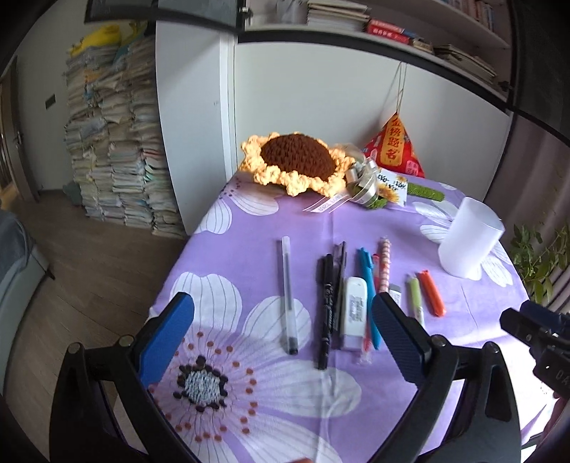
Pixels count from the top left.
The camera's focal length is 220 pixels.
Q: I'd like the distance from the camera to the surface at (x=283, y=194).
(A) 0.36m
(B) 0.77m
(C) 0.17m
(D) 1.63m
A: A
Q: Please tell me the depth of the surface at (x=168, y=389) as seen from the camera.
(A) 0.13m
(B) 0.29m
A: A
Q: Looking at this photo, what's the depth of the surface at (x=236, y=314)?
(A) 0.34m
(B) 0.20m
A: B
Q: delta depth the surface at (x=243, y=328) vs the surface at (x=157, y=329)?
(A) 0.43m
(B) 0.12m
(C) 0.22m
A: B
